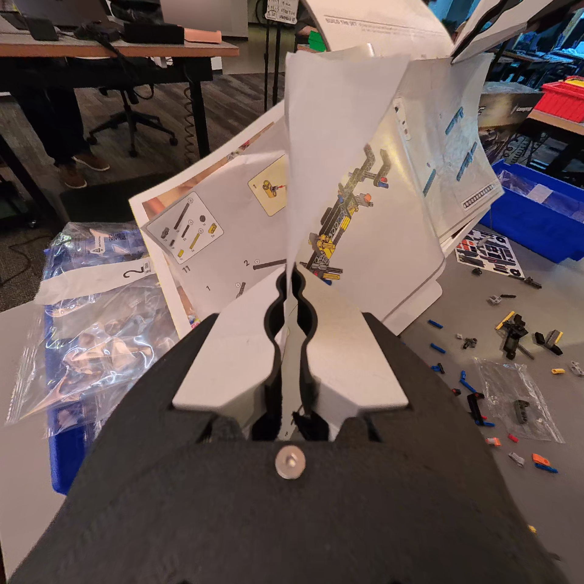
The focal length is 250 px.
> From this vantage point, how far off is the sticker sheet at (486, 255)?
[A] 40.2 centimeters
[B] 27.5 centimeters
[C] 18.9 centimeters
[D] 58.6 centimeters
D
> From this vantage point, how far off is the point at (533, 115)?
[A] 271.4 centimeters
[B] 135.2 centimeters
B
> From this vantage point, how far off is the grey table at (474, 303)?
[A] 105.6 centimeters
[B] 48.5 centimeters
B
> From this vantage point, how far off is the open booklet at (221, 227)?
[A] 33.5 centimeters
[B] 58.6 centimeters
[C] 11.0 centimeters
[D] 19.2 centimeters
D
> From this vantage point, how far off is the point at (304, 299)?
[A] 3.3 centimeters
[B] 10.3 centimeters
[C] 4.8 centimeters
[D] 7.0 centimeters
B
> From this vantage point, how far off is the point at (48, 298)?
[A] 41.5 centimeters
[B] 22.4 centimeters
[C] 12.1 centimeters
B
